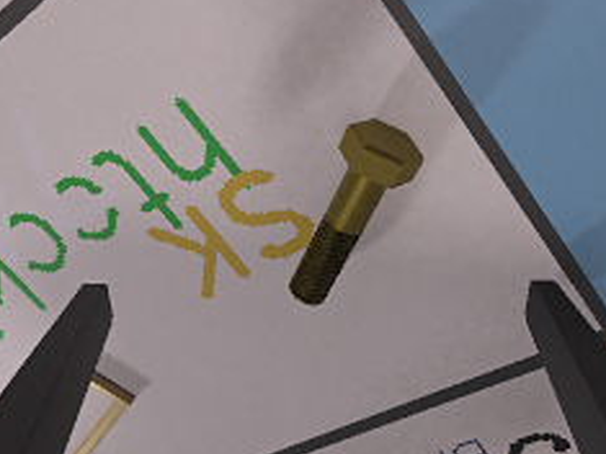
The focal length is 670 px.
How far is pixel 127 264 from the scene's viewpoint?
14.9cm

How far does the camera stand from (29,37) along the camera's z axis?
125 millimetres

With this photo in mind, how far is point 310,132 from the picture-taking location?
0.406ft

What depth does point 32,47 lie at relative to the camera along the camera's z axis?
0.13 m

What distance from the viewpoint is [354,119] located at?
0.12 meters

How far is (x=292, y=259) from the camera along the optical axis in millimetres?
140
